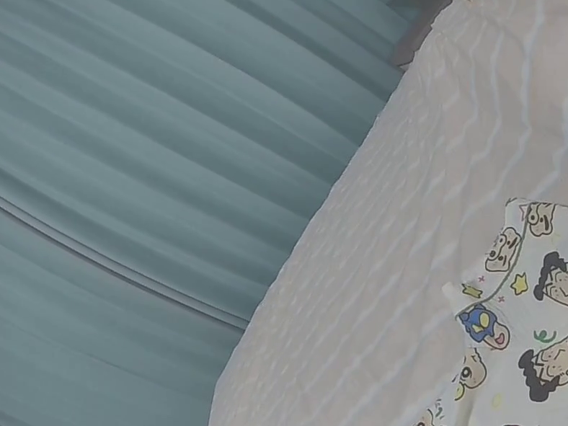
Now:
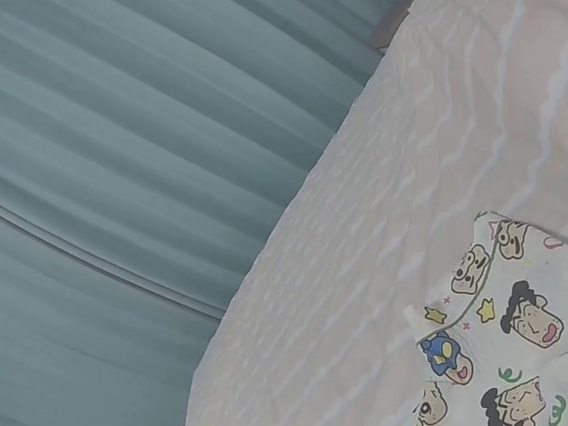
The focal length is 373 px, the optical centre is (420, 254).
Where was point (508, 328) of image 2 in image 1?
[541, 295]
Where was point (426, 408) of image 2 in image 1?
[467, 372]
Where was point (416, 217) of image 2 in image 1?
[448, 211]
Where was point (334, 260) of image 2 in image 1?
[364, 259]
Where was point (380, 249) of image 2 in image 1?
[412, 243]
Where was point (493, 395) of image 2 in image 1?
[530, 356]
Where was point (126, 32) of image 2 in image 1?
[156, 49]
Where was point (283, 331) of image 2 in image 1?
[313, 331]
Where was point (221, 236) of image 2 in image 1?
[245, 247]
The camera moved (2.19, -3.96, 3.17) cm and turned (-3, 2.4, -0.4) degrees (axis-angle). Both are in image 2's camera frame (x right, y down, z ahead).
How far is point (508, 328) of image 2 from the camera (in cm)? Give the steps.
Match in image 1: (541, 295)
Lens distortion: small
Corrected for the turn = (541, 295) rotated by (3, -2.4, 0.4) degrees = (523, 276)
Disparity in y = 276 − 328 = -52 px
Pixels from centre = 276 − 254 = 22 px
Depth = (focal length × move down − pixels from centre × move ahead) ÷ disparity = (373 × (-3.96) − 22 × 3.17) ÷ (-52) = (-1477.08 − 69.74) ÷ (-52) = -1546.82 ÷ (-52) = 29.7 cm
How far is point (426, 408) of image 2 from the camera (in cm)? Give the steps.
Match in image 1: (467, 372)
Lens distortion: too large to triangulate
Depth ≈ 29.7 cm
